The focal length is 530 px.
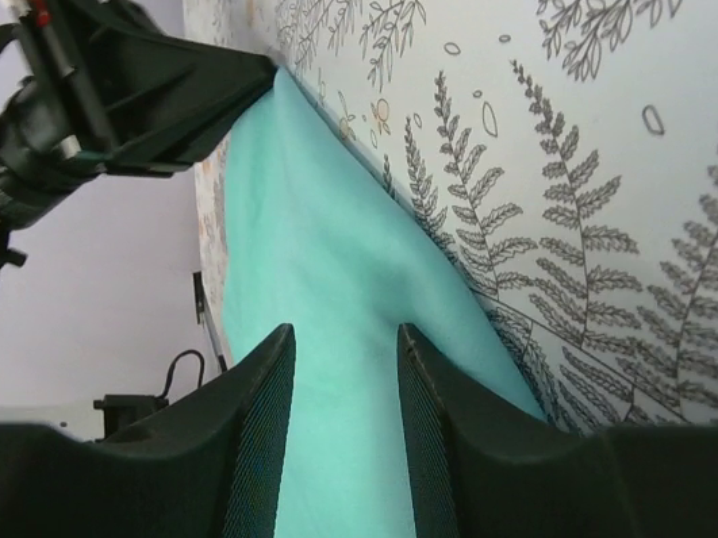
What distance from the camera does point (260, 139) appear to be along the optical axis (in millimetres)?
251

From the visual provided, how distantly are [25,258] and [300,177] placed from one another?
0.234 metres

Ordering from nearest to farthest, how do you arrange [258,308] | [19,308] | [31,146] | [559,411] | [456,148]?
1. [559,411]
2. [456,148]
3. [258,308]
4. [31,146]
5. [19,308]

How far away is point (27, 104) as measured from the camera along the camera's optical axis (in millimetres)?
269

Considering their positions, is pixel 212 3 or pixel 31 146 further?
pixel 212 3

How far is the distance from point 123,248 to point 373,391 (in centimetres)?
70.6

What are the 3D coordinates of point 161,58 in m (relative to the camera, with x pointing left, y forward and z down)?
(0.094, 0.250, -0.100)

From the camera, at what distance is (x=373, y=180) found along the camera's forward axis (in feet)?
0.549

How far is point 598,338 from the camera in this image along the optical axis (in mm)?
92

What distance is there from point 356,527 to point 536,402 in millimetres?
87

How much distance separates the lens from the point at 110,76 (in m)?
0.257

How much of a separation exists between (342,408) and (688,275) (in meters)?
0.120

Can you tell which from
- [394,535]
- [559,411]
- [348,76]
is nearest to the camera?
[559,411]

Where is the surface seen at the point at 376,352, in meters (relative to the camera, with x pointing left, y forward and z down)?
(-0.005, 0.162, 0.025)

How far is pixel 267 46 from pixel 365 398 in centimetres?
20.0

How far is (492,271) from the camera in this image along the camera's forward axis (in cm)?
11.9

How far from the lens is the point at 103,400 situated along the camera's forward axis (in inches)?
21.45

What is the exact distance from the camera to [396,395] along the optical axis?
0.155 meters

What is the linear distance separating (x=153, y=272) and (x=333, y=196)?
702mm

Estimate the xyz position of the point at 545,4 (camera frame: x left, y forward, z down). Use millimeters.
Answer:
(-33, 94, -47)

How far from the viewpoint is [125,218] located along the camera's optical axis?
753 mm

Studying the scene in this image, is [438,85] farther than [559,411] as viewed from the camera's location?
Yes

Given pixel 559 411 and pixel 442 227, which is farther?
pixel 442 227
